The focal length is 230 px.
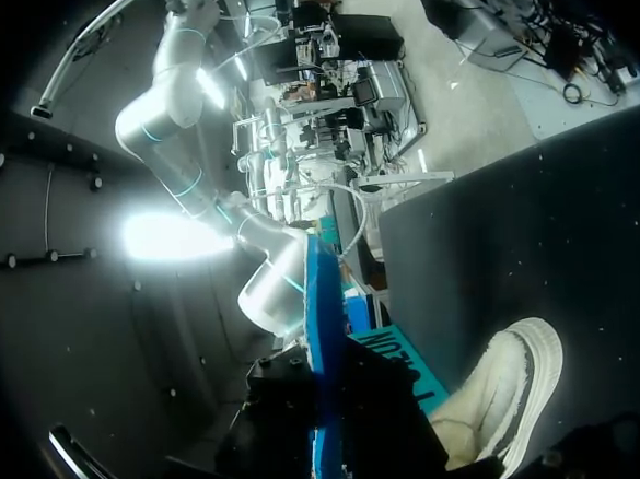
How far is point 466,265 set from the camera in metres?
0.26

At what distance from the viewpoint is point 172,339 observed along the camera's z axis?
7.089 ft

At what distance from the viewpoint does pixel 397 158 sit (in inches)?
82.95

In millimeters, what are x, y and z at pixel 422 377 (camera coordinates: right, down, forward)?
(209, 283, 379)

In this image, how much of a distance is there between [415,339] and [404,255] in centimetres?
21.1

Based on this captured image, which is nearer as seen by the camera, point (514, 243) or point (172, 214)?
point (514, 243)

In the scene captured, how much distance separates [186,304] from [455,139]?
3563mm

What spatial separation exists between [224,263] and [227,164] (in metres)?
2.30

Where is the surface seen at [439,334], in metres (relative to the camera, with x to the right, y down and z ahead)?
(0.217, 0.172, 0.357)

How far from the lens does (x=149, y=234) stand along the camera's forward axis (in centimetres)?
161.9

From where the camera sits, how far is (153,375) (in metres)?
1.68

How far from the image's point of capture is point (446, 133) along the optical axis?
47.82 inches

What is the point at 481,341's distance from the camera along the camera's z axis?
0.22 meters

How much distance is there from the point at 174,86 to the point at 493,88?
3.951 feet

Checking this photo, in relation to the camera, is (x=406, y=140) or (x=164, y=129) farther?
(x=406, y=140)

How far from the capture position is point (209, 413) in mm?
2244

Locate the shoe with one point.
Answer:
(507, 397)

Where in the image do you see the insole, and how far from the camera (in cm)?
[326,343], 8.6 cm
